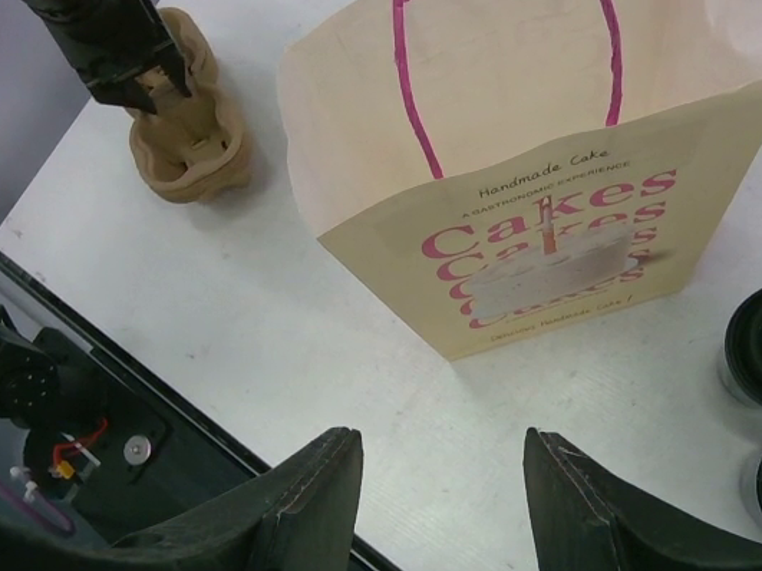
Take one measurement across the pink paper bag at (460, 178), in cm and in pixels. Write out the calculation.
True size ~ 23.0 cm
Edges: (290, 178), (742, 178)
Size in the image = 742 - 290 = 452 px
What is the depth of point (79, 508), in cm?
54.9
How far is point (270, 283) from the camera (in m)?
0.558
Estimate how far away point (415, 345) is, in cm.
51.2
